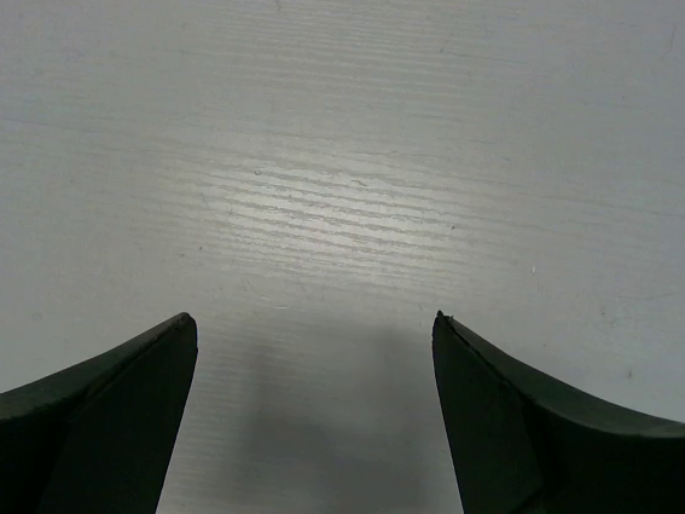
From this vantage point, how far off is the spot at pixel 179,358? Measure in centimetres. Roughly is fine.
roughly 13 cm
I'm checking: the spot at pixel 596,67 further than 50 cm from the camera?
no
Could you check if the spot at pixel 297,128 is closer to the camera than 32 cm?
yes
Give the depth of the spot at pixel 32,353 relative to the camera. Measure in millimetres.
roughly 200 mm
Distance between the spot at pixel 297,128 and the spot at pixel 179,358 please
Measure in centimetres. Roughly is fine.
roughly 12 cm
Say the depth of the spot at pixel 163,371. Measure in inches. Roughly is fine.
roughly 5 in
